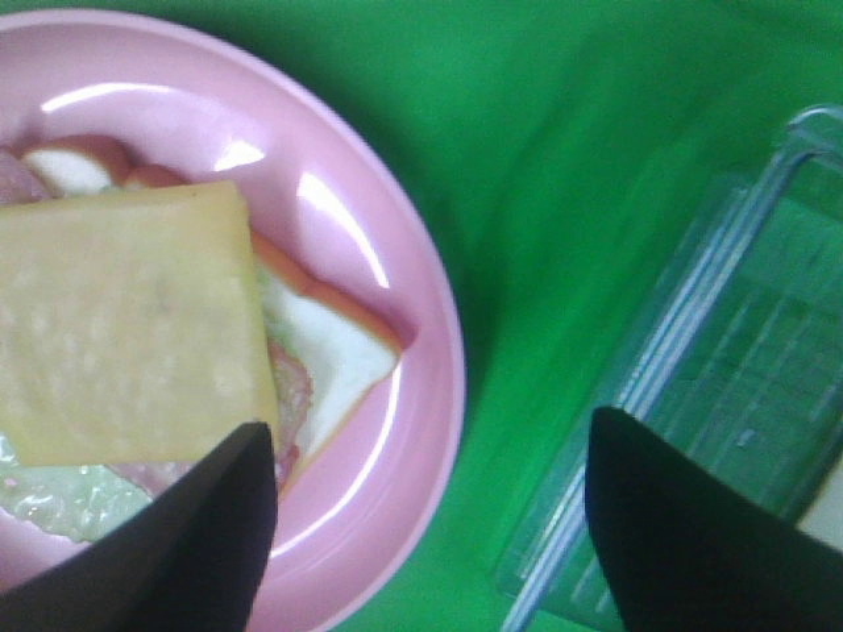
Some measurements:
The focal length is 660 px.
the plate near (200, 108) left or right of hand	Left.
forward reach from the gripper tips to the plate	10.6 cm.
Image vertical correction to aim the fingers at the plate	Up.
